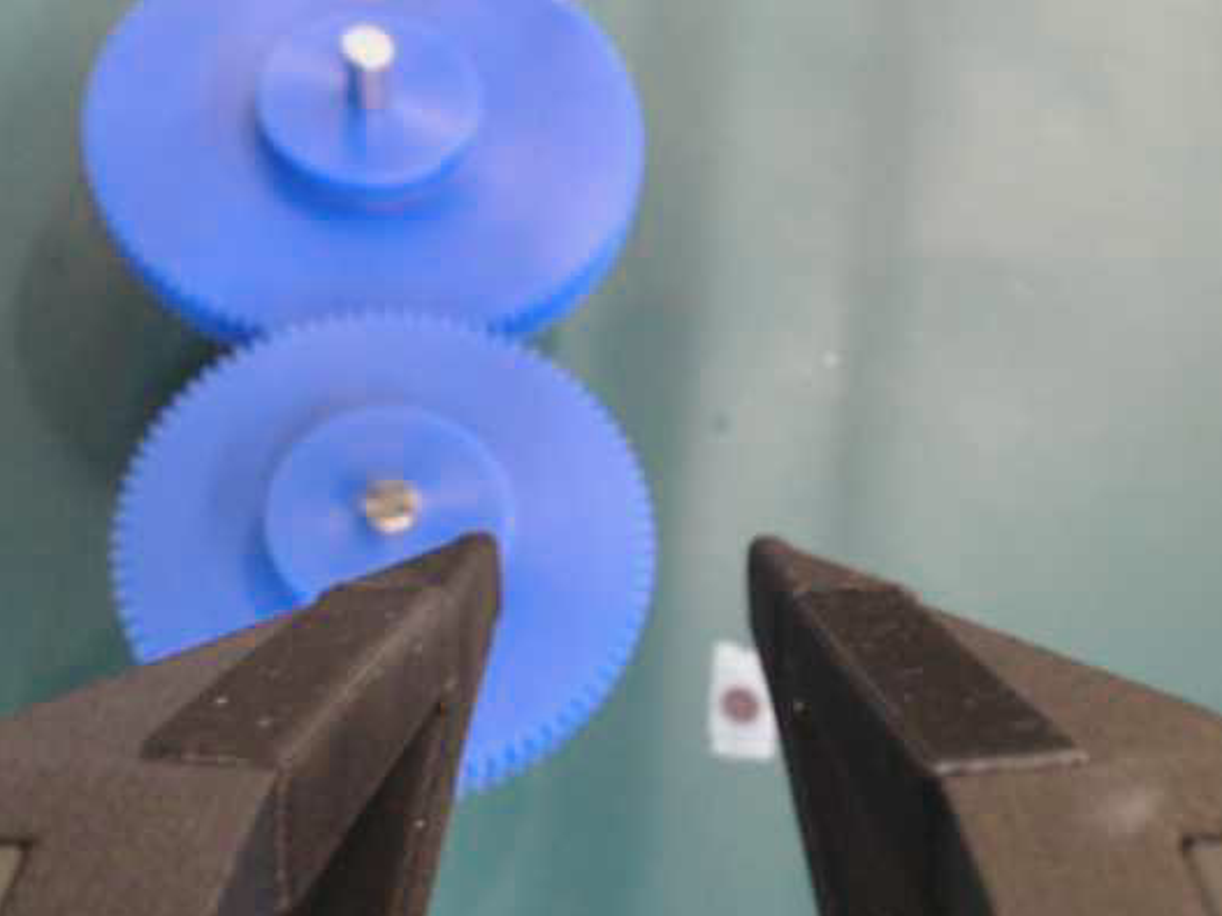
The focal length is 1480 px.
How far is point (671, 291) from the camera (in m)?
0.467
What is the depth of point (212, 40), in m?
0.407
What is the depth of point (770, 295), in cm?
47.3
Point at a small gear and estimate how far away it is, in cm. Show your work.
Location: (564, 518)
Endpoints: (146, 432), (641, 625)
Apparent size = sqrt((641 - 146)^2 + (625 - 432)^2) = 531 px
Actual size ≈ 12.6 cm
Depth = focal length * actual size / apparent size = 1480 * 12.6 / 531 = 35.1 cm
